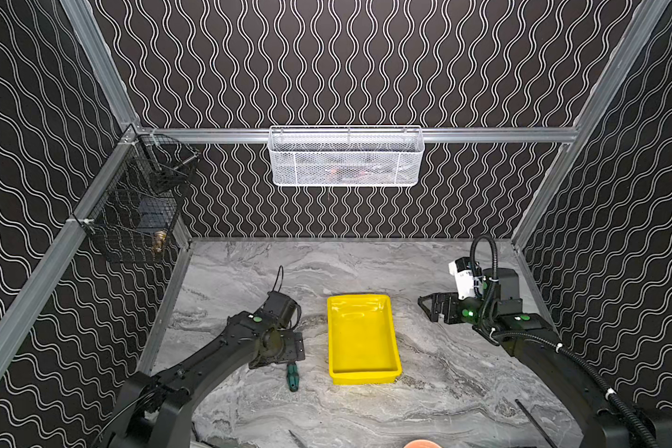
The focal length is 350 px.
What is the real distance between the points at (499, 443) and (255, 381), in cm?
61.1
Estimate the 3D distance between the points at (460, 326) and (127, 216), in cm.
98.1
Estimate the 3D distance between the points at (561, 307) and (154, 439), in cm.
108.6
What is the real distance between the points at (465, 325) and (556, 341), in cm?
45.6
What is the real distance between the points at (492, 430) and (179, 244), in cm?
112.6
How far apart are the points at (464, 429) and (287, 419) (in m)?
0.425
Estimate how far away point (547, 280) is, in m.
1.103
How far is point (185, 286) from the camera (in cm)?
111.4
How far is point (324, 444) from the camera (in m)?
0.816
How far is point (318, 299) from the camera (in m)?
1.075
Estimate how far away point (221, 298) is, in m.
1.077
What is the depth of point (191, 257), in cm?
117.8
